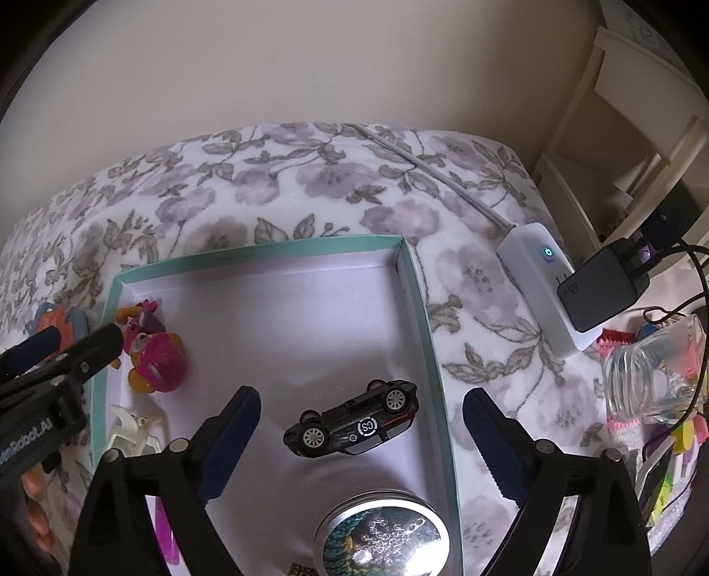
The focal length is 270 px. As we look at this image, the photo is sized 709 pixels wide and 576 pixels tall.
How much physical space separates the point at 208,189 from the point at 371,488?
11.61 inches

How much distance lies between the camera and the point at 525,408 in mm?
161

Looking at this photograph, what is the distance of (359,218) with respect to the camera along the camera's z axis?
0.219 meters

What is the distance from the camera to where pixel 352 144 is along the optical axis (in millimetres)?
266

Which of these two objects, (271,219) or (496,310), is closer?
(496,310)

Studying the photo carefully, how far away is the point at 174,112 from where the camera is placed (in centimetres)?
24.3

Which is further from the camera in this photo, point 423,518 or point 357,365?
point 357,365

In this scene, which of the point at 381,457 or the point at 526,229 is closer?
the point at 381,457

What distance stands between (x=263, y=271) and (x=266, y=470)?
0.437 ft

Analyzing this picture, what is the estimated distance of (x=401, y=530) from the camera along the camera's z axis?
10.4 centimetres

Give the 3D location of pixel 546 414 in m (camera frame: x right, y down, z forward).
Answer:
(0.140, 0.077, 0.159)

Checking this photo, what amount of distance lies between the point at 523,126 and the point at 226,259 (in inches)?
17.48

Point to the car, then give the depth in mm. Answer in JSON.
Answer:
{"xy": [352, 426], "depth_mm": 122}

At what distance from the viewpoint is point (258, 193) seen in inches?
8.94

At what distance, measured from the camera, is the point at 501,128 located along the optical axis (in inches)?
11.91

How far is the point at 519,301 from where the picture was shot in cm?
19.6

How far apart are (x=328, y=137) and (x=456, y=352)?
27.0 centimetres

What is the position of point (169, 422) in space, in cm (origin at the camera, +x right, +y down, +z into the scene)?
(-12.8, 7.4, 14.0)
